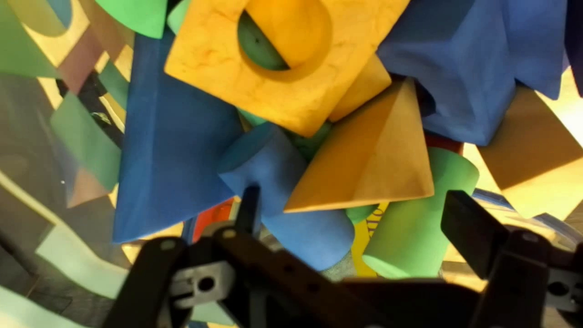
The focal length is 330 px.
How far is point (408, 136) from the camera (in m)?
0.162
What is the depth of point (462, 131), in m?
0.177
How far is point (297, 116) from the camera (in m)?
0.160
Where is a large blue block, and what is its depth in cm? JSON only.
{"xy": [444, 47], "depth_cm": 13.5}
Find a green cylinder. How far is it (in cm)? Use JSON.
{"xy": [403, 254], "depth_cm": 17.0}
